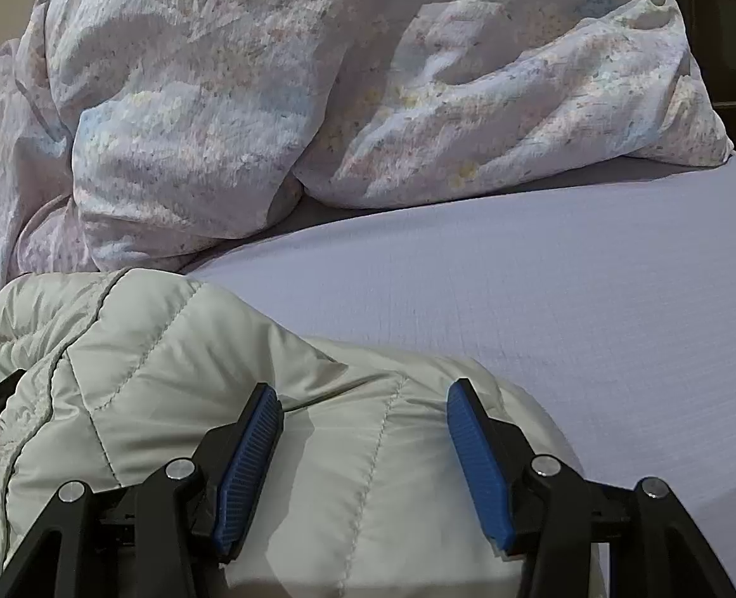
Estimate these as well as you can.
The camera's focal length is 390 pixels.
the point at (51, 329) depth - 12.7 cm
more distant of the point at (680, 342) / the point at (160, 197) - the point at (160, 197)
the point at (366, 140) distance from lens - 24.6 cm
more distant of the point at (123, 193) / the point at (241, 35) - the point at (123, 193)
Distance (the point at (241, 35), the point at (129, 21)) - 10.8 cm
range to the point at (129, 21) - 19.8 cm
